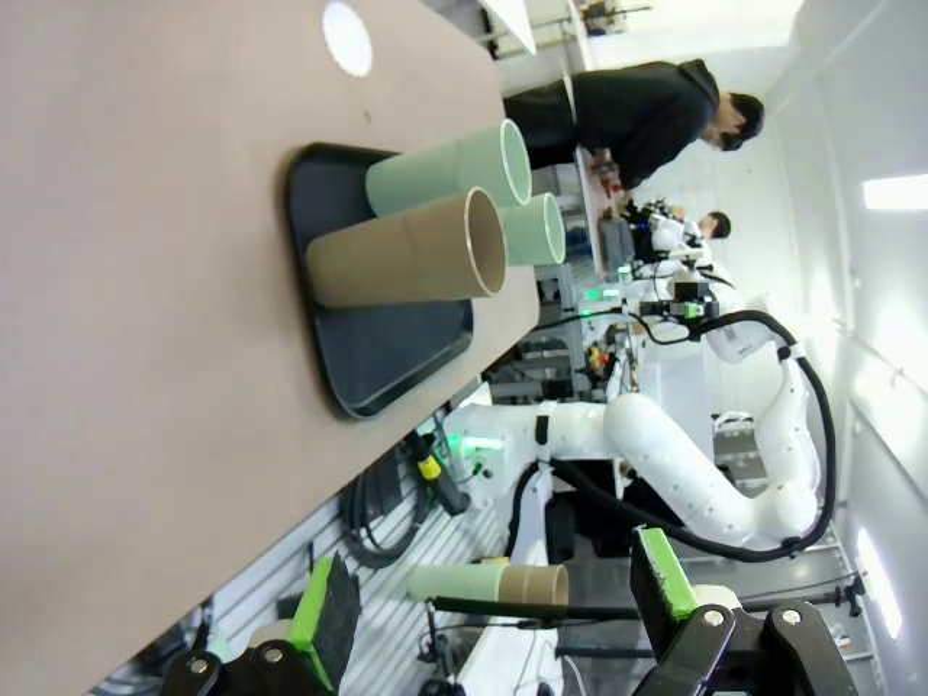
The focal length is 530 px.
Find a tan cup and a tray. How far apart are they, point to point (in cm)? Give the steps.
Tan cup: pixel (440, 250), depth ≈ 37.3 cm
Tray: pixel (379, 351), depth ≈ 53.5 cm
Difference in the image plane ≈ 9.9 cm
Depth difference = 53.5 - 37.3 = 16.2 cm
Total distance = √(difference in the image plane² + depth difference²) = √(9.9² + 16.2²) = 19.0 cm
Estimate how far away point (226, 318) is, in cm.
35.5
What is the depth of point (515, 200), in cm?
48.9
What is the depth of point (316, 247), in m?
0.430
